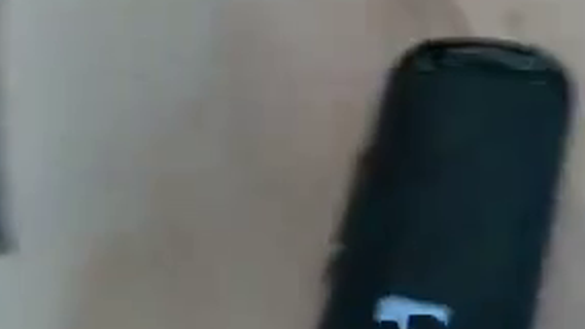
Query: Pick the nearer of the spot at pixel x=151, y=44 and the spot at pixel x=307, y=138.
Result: the spot at pixel x=307, y=138
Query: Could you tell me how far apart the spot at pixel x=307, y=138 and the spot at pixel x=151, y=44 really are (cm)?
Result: 5.8 centimeters
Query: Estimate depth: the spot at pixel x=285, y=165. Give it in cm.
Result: 16.4 centimeters
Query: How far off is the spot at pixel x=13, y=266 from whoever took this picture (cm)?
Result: 17.9 centimeters
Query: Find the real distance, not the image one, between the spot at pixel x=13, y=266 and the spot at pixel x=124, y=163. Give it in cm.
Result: 4.0 centimeters
